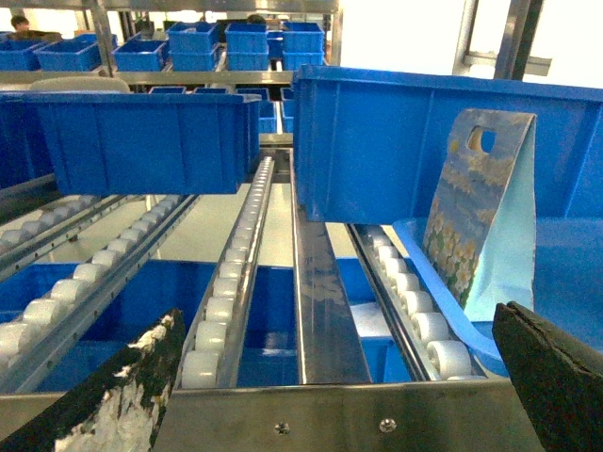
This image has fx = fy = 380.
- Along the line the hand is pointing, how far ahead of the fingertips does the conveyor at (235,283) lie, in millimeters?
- 220 mm
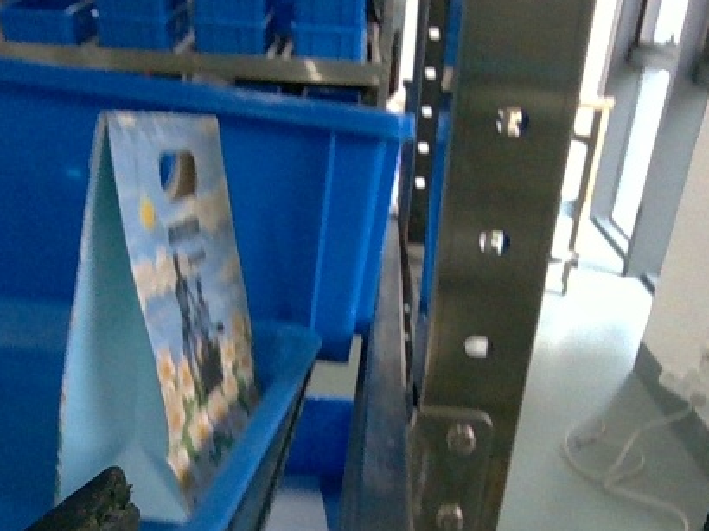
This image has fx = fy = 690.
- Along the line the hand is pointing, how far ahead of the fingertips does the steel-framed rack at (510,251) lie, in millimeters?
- 193 mm
